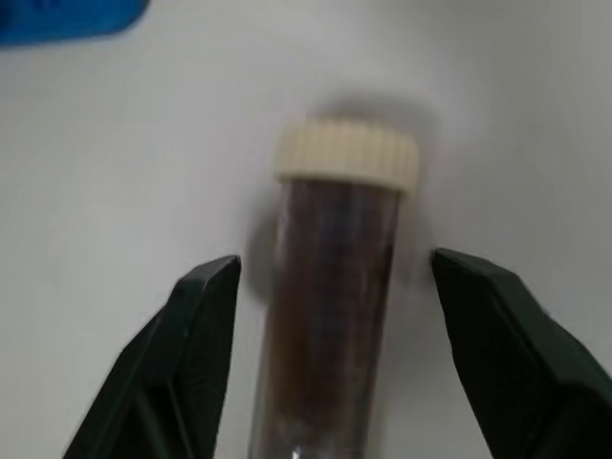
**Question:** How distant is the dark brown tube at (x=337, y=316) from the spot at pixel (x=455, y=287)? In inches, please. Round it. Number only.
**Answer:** 1

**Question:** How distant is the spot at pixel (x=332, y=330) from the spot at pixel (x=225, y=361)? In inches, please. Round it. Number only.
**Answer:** 1

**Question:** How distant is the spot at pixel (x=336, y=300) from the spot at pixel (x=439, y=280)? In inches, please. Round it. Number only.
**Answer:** 1

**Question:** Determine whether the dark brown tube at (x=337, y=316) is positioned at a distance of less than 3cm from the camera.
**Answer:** Nope.

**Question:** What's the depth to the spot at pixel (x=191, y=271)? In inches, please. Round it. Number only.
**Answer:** 3

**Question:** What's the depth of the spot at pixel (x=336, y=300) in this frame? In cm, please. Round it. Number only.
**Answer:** 8

